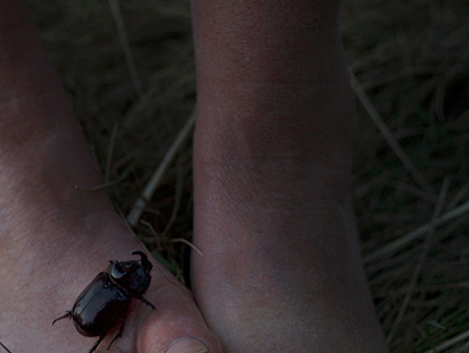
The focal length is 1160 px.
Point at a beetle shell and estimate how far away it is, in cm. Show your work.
Pixel: (99, 306)
Endpoints: (78, 331), (137, 264)
Size in pixels = sqrt((137 - 78)^2 + (331 - 264)^2) = 89 px
True size: about 3.6 cm
Depth = focal length * true size / size in pixels = 1160 * 3.6 / 89 = 46.9 cm
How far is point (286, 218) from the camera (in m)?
0.496
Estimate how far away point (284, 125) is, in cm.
49.3
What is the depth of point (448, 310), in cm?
52.5
